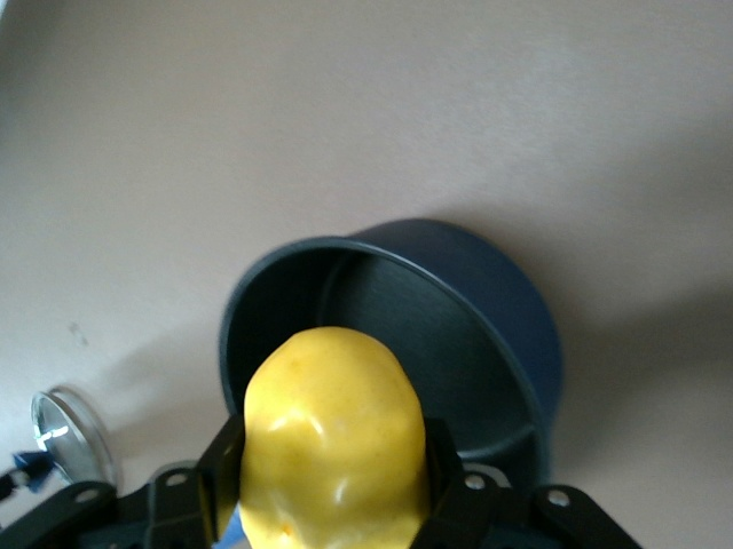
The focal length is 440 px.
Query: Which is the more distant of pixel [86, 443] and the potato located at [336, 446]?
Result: Pixel [86, 443].
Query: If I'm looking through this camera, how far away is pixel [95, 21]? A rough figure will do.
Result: 36 cm.
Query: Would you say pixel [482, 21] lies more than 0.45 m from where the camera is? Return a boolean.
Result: False
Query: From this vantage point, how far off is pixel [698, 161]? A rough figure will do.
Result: 18 cm.
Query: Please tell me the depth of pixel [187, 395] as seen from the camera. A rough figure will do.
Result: 42 cm.
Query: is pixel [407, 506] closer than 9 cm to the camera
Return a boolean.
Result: False
